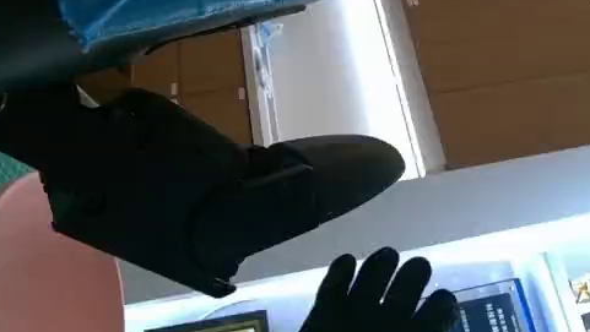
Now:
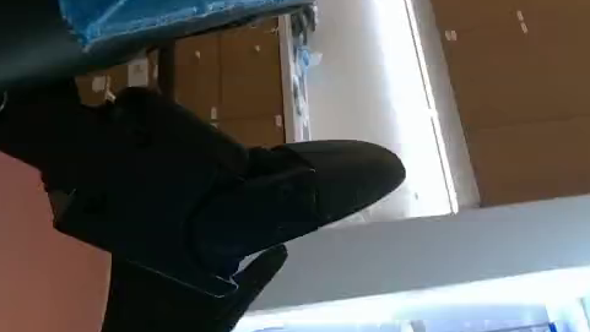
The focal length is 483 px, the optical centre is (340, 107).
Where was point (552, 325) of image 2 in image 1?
[517, 280]
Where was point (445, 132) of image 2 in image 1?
[410, 99]
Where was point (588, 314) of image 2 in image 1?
[550, 267]
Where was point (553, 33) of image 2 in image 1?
out of view
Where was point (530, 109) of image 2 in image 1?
[492, 72]
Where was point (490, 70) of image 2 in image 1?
[452, 35]
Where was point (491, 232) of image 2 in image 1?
[457, 194]
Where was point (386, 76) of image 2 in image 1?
[350, 44]
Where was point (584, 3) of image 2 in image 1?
out of view
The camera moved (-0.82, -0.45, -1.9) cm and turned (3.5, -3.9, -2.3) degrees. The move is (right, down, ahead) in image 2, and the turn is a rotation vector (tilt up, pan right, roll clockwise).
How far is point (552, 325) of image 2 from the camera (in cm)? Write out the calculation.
Match in image 1: (517, 280)
Lens distortion: small
With the camera's turn undone = (517, 280) rotated by (-3.5, 3.9, 2.3) degrees = (552, 328)
Parallax in y = 328 − 325 = 3 px, too small to triangulate
Depth by eye ≈ 105.9 cm
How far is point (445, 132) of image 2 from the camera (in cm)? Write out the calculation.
Match in image 1: (410, 99)
Lens distortion: small
With the camera's turn undone = (410, 99) rotated by (-3.5, 3.9, 2.3) degrees = (444, 132)
Parallax in x = 444 − 445 = -1 px, too small to triangulate
Depth by eye ≈ 201.4 cm
